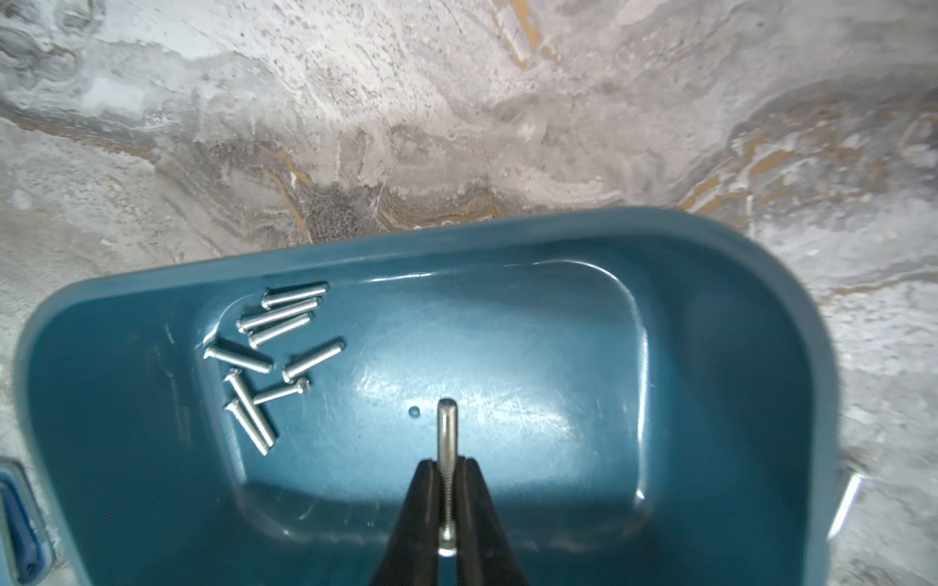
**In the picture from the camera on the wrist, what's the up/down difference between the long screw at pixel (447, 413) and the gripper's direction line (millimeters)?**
up by 18 mm

